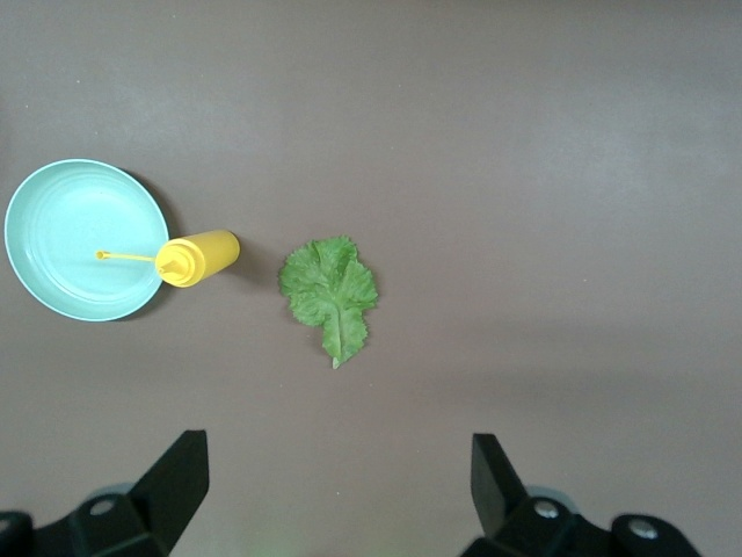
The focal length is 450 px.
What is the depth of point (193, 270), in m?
0.427
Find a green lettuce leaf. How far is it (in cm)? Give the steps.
Position in the image: (329, 290)
Edges: (303, 245), (362, 346)
Span in pixels = sqrt((362 - 303)**2 + (346 - 245)**2) = 117 px
Physical span ~ 15.2 cm
Distance = focal length * physical span / span in pixels = 450 * 15.2 / 117 = 58.5 cm
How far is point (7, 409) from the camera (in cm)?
60.7
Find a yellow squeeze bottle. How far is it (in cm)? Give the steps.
Position in the image: (197, 257)
Edges: (187, 236), (208, 276)
Span in pixels = sqrt((208 - 187)**2 + (276 - 236)**2) = 45 px
Physical span ~ 4.4 cm
Distance = focal length * physical span / span in pixels = 450 * 4.4 / 45 = 44.0 cm
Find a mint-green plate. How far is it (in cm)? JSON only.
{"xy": [70, 239], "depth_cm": 56.3}
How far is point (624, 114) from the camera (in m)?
0.551
